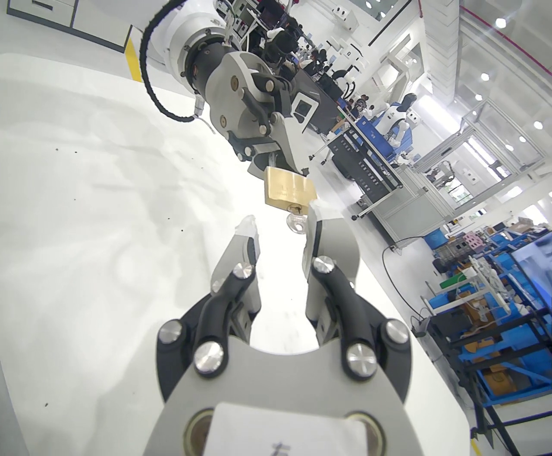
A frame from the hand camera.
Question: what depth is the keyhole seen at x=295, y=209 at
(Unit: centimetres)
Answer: Approx. 15.6 cm

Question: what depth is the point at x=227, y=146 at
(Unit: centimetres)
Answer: Approx. 46.1 cm

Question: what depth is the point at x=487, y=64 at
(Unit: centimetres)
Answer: Approx. 414.7 cm

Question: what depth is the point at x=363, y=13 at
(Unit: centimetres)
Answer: Approx. 510.1 cm

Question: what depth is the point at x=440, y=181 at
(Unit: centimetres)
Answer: Approx. 266.1 cm

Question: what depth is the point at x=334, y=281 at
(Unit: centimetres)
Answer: Approx. 7.9 cm

